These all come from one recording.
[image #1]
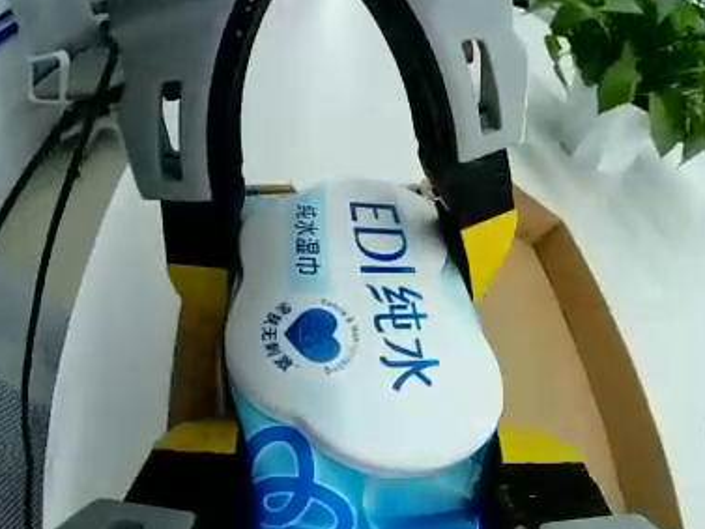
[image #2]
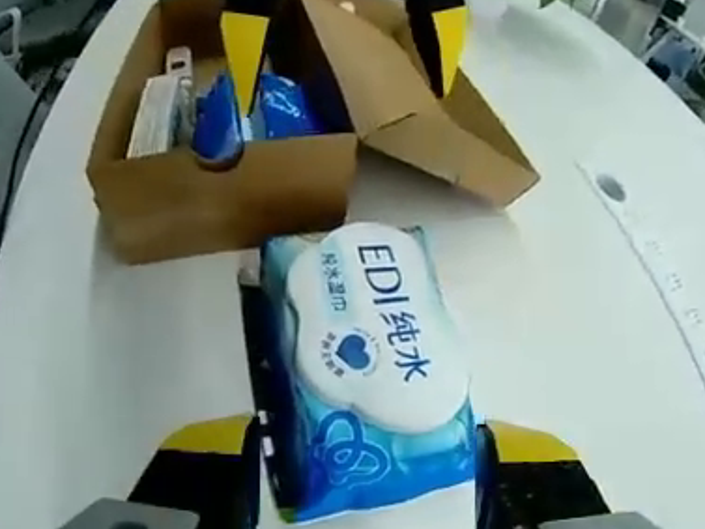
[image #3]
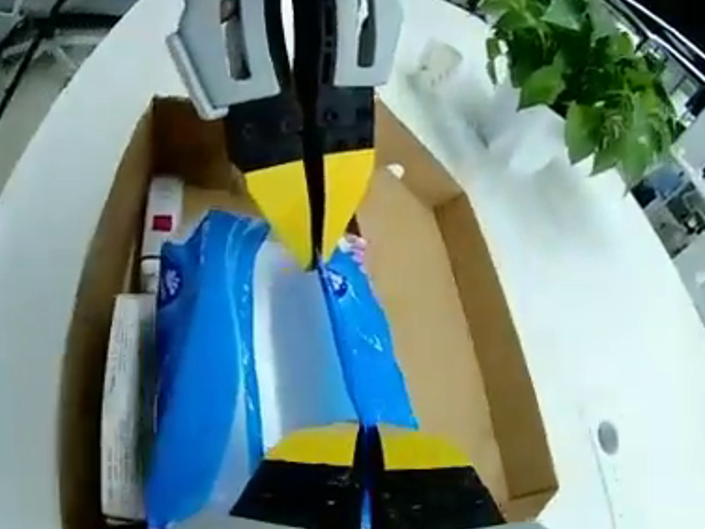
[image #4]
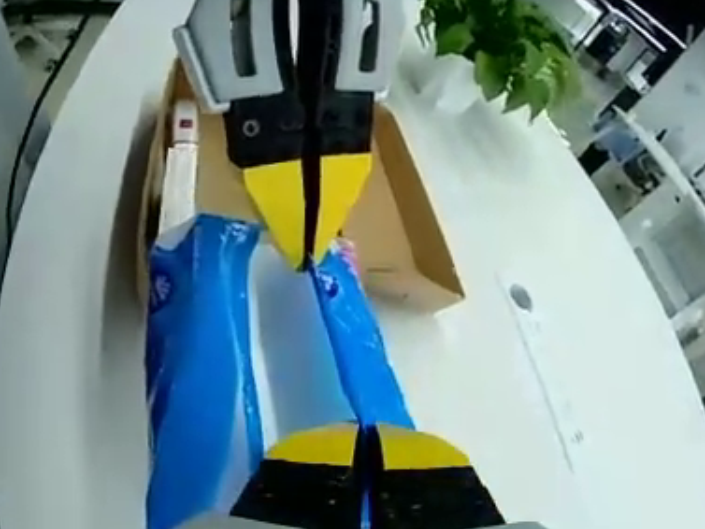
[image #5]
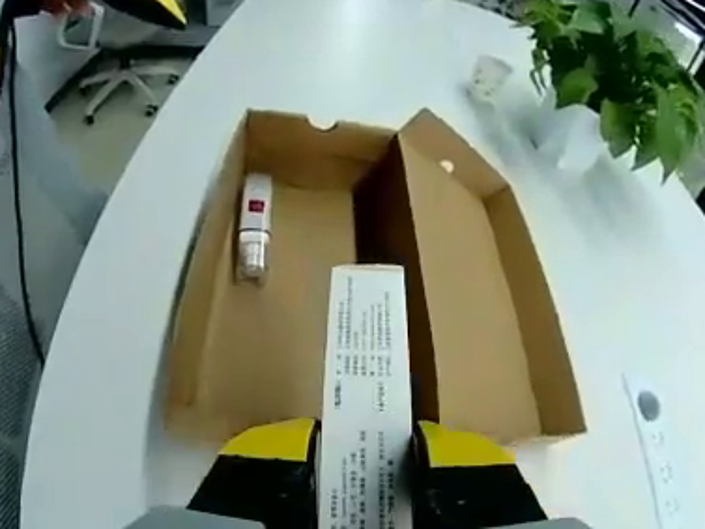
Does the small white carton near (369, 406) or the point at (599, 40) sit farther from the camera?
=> the point at (599, 40)
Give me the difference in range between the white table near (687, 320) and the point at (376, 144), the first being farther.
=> around 6.1 cm
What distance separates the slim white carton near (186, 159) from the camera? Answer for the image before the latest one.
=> around 31.6 cm
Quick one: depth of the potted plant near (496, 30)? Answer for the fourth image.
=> around 56.3 cm
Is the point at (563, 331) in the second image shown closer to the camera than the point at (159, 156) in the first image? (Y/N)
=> N
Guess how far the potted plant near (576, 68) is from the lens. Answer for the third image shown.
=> around 41.8 cm
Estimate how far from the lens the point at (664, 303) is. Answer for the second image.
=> around 28.7 cm
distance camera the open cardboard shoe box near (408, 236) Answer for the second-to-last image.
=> around 45.6 cm
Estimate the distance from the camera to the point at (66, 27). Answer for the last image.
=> around 119.8 cm
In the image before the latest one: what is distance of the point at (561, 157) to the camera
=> around 94.1 cm
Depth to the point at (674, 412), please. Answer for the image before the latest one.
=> around 54.9 cm
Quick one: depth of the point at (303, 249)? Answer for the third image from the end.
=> around 14.3 cm
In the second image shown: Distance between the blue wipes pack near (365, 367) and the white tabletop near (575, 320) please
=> around 19.5 cm
